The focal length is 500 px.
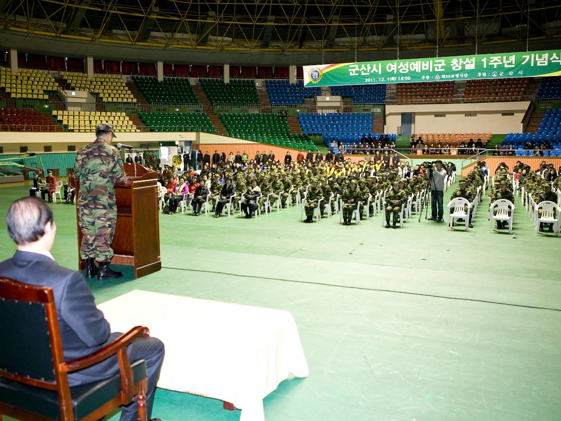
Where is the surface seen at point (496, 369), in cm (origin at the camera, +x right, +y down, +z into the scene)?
(178, 131, 416)

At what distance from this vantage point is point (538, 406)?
357 centimetres

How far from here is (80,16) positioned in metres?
32.5

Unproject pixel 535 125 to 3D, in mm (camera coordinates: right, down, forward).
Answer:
(17875, -5949, 35303)

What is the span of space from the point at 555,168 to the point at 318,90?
2189cm

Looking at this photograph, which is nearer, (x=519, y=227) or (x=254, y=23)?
(x=519, y=227)

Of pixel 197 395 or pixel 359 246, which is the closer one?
pixel 197 395

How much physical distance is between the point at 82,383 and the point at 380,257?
6.63 meters

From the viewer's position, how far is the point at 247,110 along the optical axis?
130 feet

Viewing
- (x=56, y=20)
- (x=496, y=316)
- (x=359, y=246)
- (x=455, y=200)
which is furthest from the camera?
(x=56, y=20)

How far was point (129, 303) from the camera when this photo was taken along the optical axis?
13.9 feet

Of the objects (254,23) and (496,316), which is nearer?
(496,316)

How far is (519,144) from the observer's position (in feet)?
104

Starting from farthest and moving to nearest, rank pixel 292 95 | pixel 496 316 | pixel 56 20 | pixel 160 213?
pixel 292 95 > pixel 56 20 > pixel 160 213 > pixel 496 316

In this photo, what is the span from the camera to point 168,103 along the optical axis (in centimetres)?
3798

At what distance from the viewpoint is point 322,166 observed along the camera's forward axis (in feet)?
73.4

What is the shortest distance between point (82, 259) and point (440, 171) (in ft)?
30.5

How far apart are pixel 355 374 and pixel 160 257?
15.1ft

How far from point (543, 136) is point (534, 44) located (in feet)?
29.5

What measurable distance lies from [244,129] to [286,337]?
112ft

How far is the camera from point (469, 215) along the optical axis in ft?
41.7

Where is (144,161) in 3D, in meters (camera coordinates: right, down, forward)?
(-7.51, -2.72, 27.66)

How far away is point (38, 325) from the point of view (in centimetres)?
235
